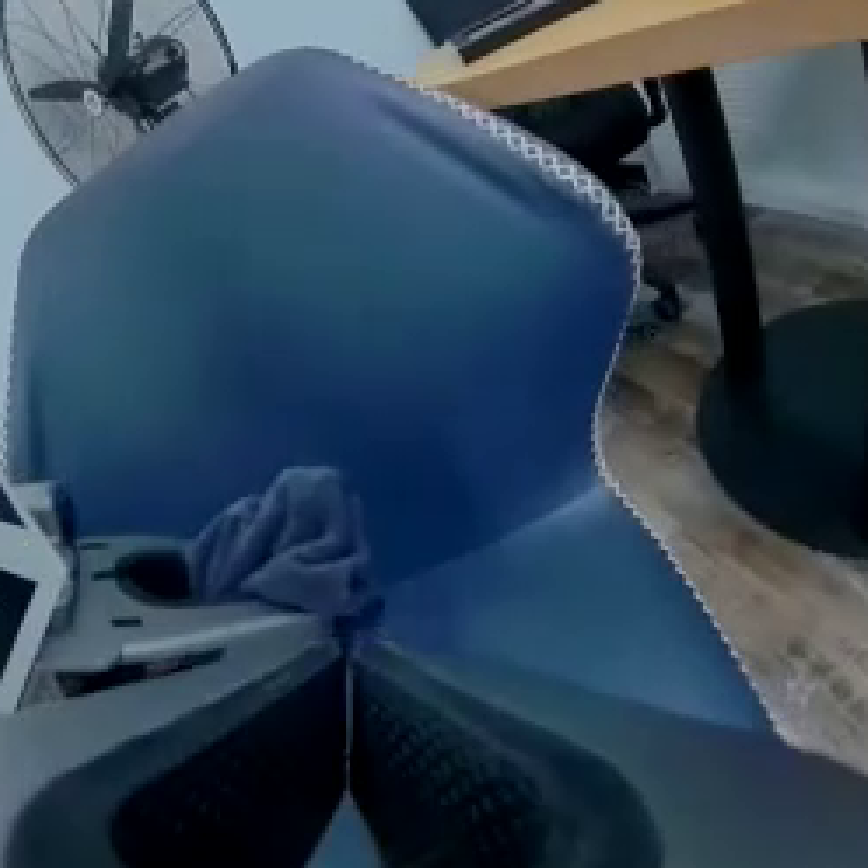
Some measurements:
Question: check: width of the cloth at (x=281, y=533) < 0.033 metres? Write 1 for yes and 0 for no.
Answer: 0

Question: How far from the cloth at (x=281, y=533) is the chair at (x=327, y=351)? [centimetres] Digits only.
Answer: 14.3

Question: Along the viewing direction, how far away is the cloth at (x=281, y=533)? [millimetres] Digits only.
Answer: 213

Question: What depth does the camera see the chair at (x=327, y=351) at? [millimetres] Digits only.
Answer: 330

